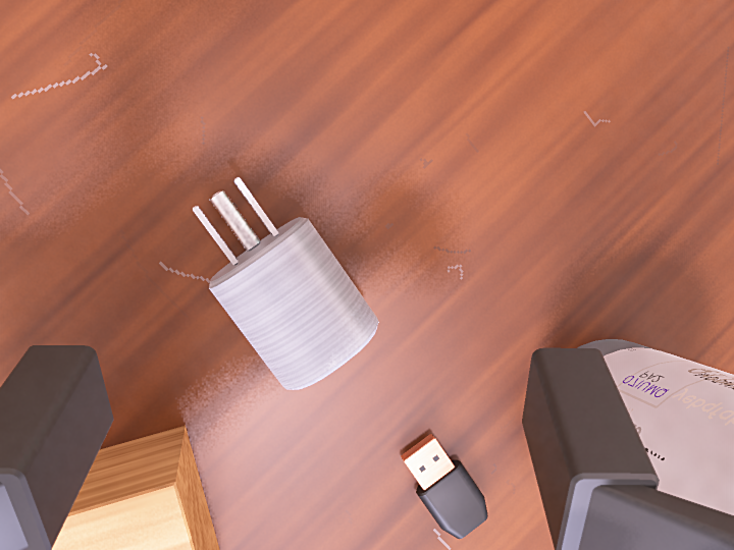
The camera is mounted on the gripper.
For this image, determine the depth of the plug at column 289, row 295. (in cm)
17.0 centimetres.
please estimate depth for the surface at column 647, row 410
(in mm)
173 millimetres.
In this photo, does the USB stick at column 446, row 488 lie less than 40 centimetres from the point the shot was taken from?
Yes.
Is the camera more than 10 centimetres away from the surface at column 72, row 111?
Yes.
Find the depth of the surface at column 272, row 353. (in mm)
175 millimetres.
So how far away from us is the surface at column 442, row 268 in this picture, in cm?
21.2 centimetres.
